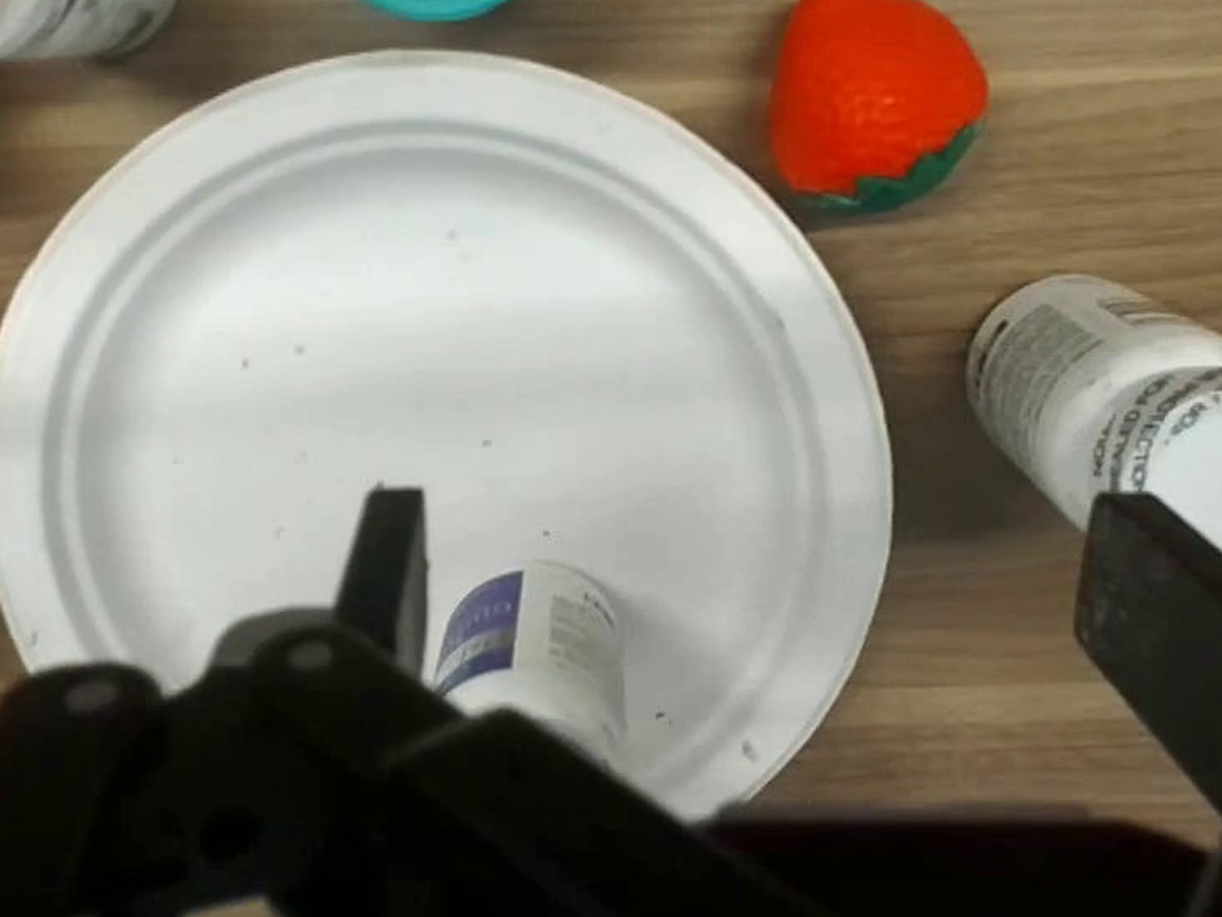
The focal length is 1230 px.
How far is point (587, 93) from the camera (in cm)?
26.9
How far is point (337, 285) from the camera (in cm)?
30.1
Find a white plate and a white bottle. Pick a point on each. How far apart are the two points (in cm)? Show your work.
White plate: at (421, 275), depth ≈ 29.9 cm
White bottle: at (1128, 401), depth ≈ 22.5 cm
Difference across the image ≈ 13.9 cm
Depth difference = 29.9 - 22.5 = 7.4 cm
Distance = √(difference across the image² + depth difference²) = √(13.9² + 7.4²) = 15.7 cm
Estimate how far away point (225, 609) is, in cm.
32.5
